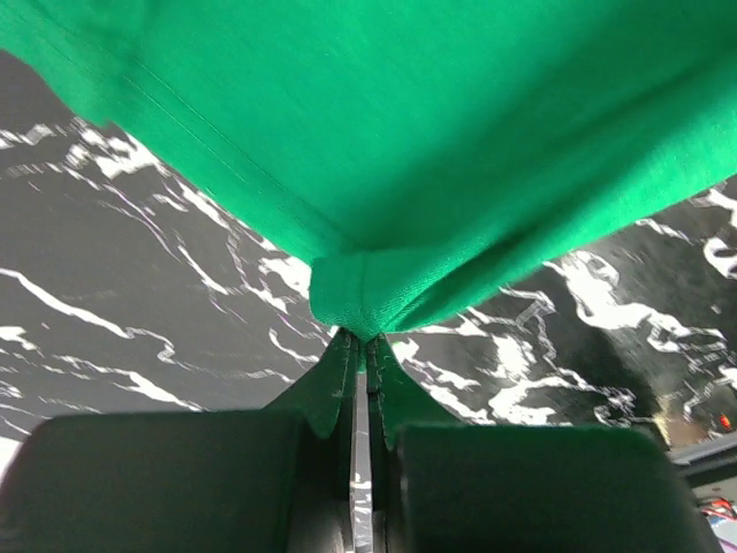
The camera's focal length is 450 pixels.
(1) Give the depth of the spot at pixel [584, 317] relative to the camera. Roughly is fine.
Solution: 21 centimeters
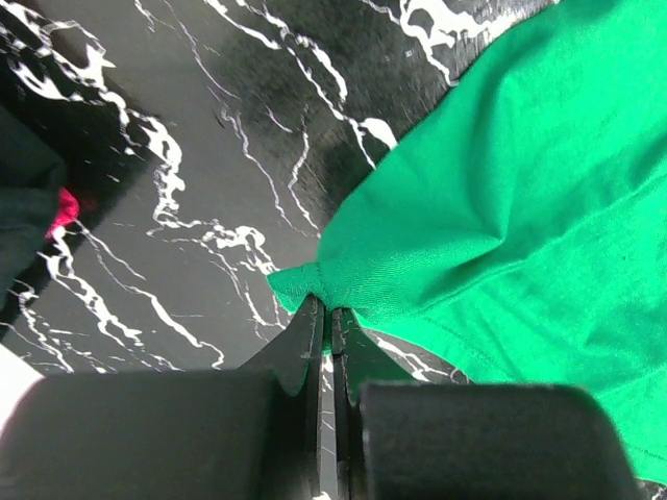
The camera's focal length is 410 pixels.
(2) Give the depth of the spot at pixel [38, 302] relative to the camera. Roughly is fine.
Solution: 30 centimeters
